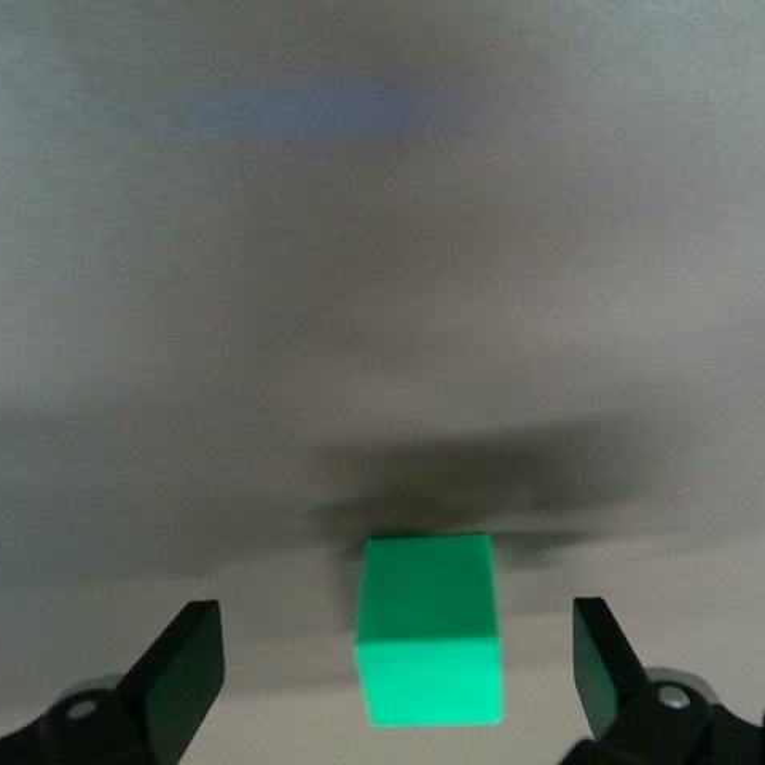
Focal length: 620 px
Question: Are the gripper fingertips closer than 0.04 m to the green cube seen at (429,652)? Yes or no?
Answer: yes

